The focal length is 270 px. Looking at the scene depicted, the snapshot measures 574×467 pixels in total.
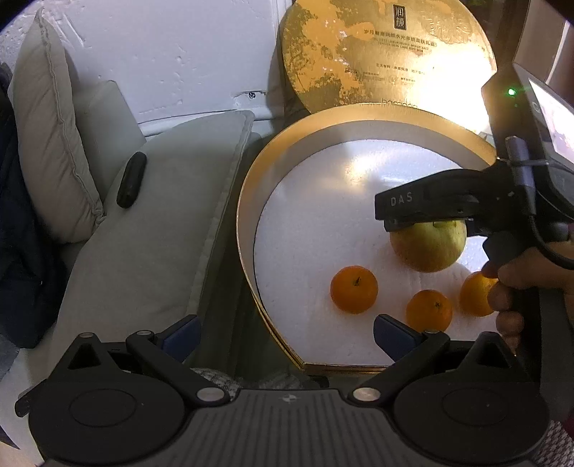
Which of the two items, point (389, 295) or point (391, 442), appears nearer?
point (391, 442)

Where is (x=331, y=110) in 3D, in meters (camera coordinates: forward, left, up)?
(0.301, -0.052, 0.179)

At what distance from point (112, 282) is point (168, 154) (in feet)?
0.69

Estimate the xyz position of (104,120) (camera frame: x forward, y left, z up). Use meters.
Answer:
(0.387, 0.369, 0.260)

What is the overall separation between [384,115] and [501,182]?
0.821 feet

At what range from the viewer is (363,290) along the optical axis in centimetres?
22.1

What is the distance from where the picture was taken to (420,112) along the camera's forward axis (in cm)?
30.0

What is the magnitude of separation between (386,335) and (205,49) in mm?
488

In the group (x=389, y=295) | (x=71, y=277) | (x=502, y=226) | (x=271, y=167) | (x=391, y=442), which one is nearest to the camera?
(x=391, y=442)

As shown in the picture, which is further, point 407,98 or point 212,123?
point 212,123

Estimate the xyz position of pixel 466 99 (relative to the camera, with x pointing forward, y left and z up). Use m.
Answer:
(0.301, -0.279, 0.240)

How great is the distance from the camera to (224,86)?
417mm

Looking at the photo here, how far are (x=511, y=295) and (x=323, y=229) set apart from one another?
0.675 feet

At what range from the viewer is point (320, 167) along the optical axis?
338mm

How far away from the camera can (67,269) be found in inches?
15.04

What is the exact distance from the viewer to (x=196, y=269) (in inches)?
11.65

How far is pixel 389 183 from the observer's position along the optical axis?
12.56 inches

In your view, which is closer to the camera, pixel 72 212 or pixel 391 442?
pixel 391 442

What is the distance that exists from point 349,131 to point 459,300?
0.26 m

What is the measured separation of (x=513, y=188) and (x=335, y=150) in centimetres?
26.9

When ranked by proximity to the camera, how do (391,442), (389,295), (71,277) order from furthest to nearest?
(71,277)
(389,295)
(391,442)

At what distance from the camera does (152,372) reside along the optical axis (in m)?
0.07

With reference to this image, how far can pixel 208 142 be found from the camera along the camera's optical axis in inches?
14.69
